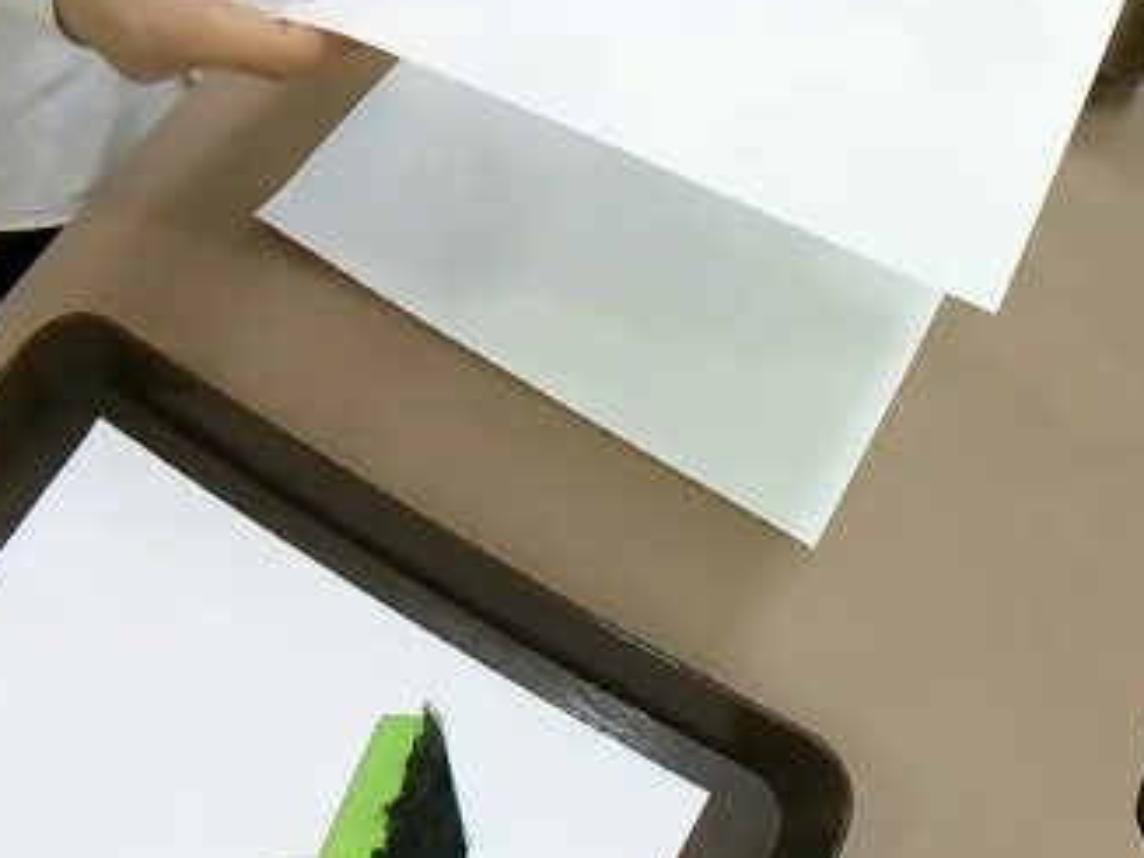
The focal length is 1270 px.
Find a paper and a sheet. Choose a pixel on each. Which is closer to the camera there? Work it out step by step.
Paper: at (148, 702), depth ~ 44.4 cm
Sheet: at (715, 334), depth ~ 58.8 cm
Compare the depths: 44.4 < 58.8
Closer: paper
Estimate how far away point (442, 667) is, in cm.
48.2
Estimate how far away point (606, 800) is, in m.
0.472
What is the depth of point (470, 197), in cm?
59.2
